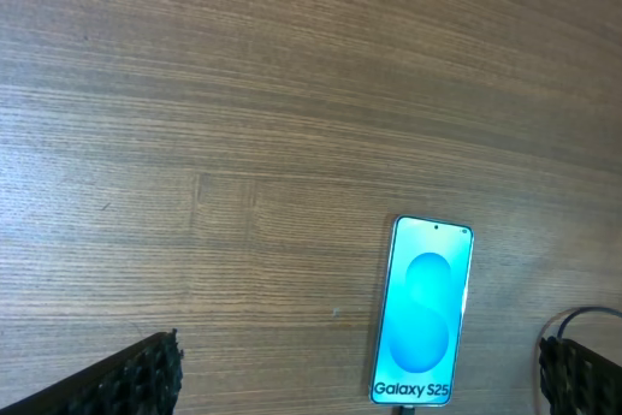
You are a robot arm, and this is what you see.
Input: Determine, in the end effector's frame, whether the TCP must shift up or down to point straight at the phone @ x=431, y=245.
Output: Down.
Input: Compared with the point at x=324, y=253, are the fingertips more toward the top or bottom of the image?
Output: Bottom.
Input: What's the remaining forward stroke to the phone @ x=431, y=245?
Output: Approx. 7.8 inches.
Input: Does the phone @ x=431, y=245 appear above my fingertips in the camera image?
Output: Yes.
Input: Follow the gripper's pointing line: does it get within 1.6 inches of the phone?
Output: No
